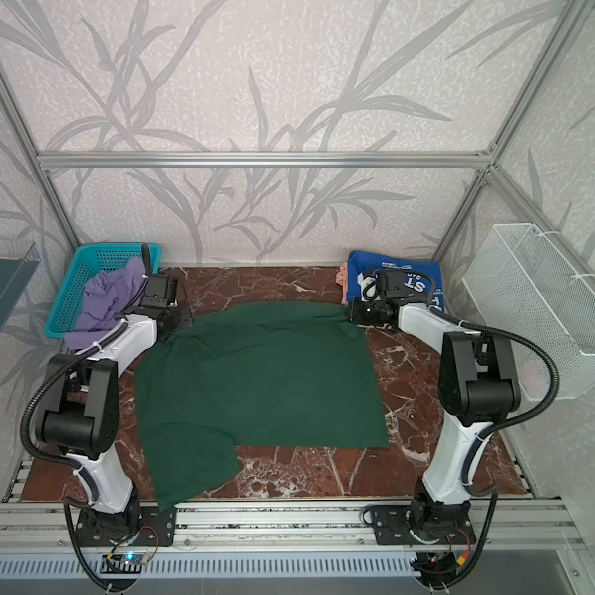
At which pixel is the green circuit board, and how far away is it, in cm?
(130, 562), 71.5 cm
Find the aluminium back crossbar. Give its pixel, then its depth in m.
(452, 160), 0.965 m
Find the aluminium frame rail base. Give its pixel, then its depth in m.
(39, 527), 0.762 m
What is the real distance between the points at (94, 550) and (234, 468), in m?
0.32
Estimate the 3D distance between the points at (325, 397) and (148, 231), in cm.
73.8
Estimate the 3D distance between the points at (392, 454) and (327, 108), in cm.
84.6
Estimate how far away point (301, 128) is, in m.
0.94
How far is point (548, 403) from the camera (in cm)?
49.9
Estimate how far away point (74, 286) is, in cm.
109.1
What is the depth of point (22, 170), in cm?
93.8
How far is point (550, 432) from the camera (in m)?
0.81
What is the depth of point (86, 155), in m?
0.97
